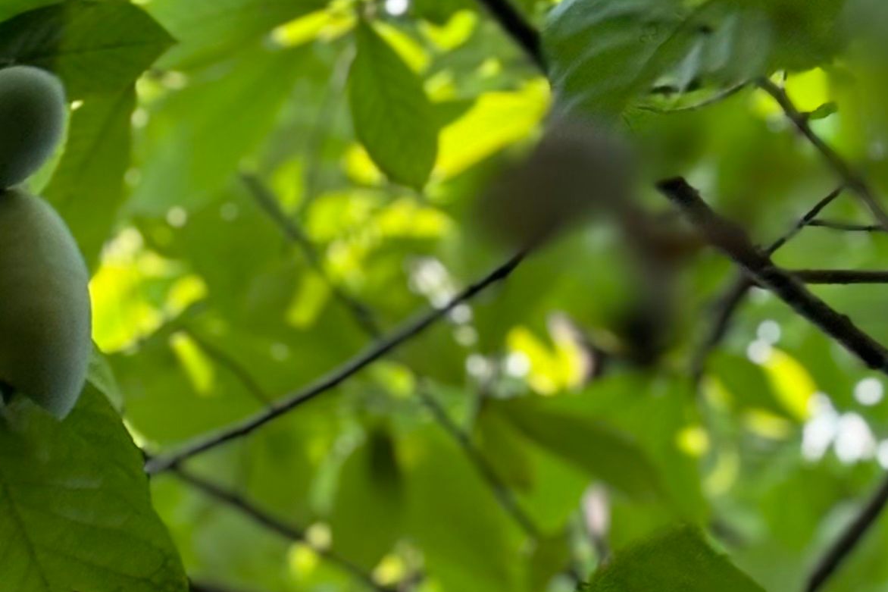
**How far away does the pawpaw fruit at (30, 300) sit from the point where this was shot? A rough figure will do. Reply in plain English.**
The z-distance from the camera to the pawpaw fruit at (30, 300) is 108 cm.

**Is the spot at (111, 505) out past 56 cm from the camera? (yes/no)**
Yes

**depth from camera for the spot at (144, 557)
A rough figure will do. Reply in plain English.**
In camera coordinates, the spot at (144, 557) has a depth of 113 cm.

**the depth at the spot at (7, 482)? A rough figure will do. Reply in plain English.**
The spot at (7, 482) is at a depth of 114 cm.

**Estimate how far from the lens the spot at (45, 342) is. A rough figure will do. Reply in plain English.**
The range from the camera to the spot at (45, 342) is 108 cm.

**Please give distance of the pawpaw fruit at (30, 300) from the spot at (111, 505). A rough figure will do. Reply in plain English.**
The vector from the pawpaw fruit at (30, 300) to the spot at (111, 505) has a length of 10 cm.

